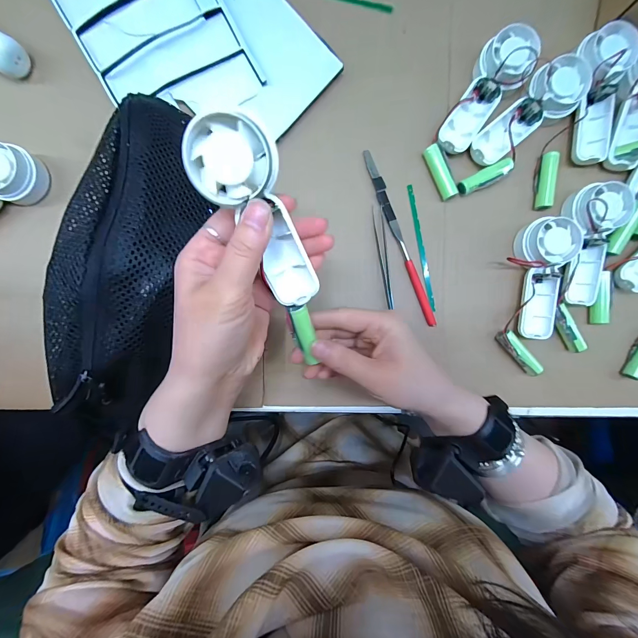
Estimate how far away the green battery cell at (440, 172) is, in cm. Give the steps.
Edge pixels: (429, 145), (451, 198)
Physical span ≈ 5.4 cm
Apparent span = √((451 − 429)² + (198 − 145)²) = 57 px
Focal length ≈ 300 px
Depth = focal length × physical span ÷ apparent span = 300 × 5.4 ÷ 57 = 28.4 cm
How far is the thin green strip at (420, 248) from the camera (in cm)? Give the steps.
Edge pixels: (410, 185), (433, 311)
Physical span ≈ 12.4 cm
Apparent span = √((433 − 410)² + (311 − 185)²) = 128 px
Depth = focal length × physical span ÷ apparent span = 300 × 12.4 ÷ 128 = 29.1 cm
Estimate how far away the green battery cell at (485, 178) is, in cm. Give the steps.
Edge pixels: (458, 191), (514, 163)
Physical span ≈ 5.9 cm
Apparent span = √((514 − 458)² + (191 − 163)²) = 63 px
Depth = focal length × physical span ÷ apparent span = 300 × 5.9 ÷ 63 = 28.1 cm
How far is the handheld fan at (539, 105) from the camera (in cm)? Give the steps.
Edge pixels: (479, 165), (584, 60)
Physical span ≈ 13.5 cm
Apparent span = √((584 − 479)² + (165 − 60)²) = 148 px
Depth = focal length × physical span ÷ apparent span = 300 × 13.5 ÷ 148 = 27.4 cm
